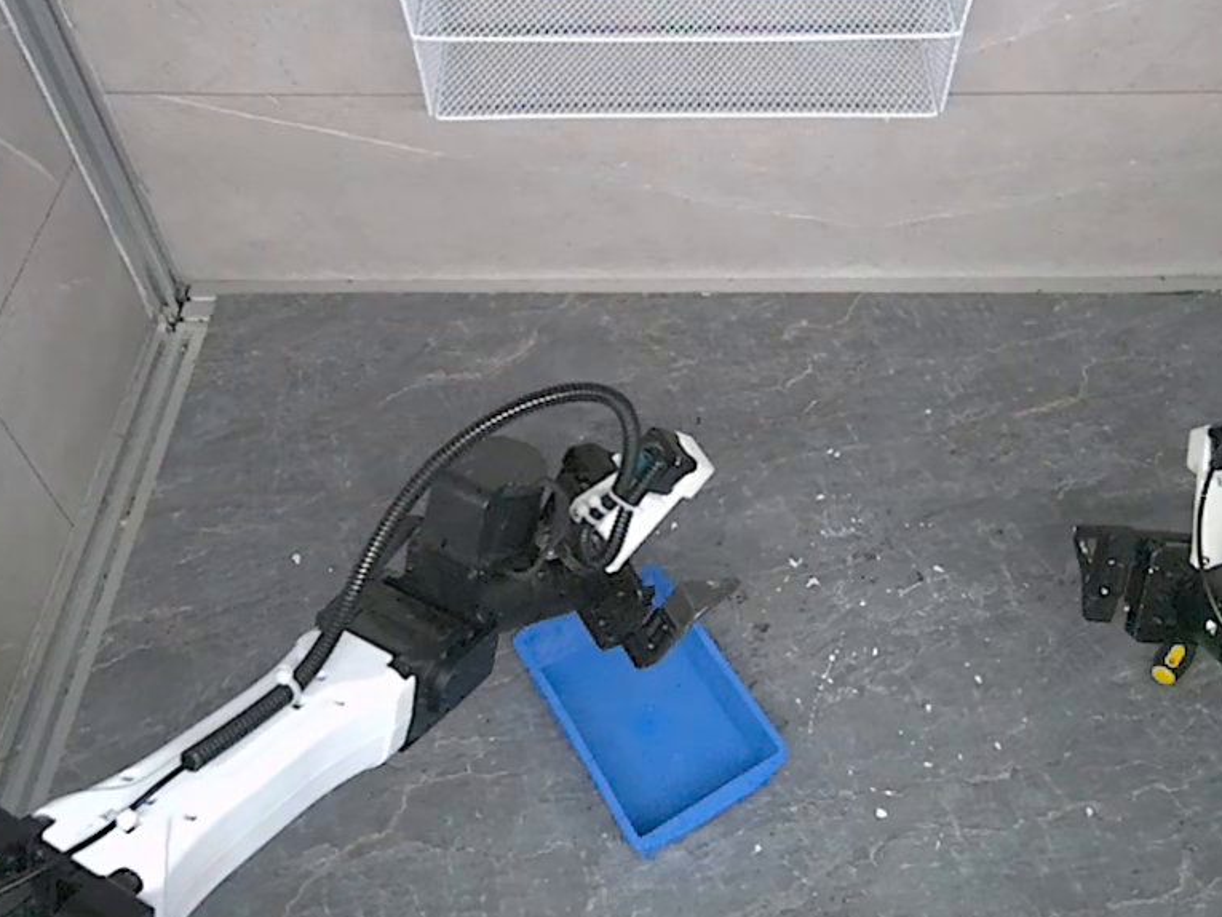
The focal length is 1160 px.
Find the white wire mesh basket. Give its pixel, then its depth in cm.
(495, 31), 95.9 cm
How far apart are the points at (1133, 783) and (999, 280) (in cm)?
55.7
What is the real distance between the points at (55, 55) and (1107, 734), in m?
1.057
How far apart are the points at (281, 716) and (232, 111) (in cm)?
74.0
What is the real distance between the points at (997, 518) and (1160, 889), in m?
0.330
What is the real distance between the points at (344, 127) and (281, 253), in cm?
19.0
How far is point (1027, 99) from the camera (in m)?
1.102
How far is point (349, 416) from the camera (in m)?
1.128
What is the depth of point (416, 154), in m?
1.143
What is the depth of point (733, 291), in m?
1.241
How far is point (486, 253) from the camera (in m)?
1.251
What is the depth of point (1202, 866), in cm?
86.0
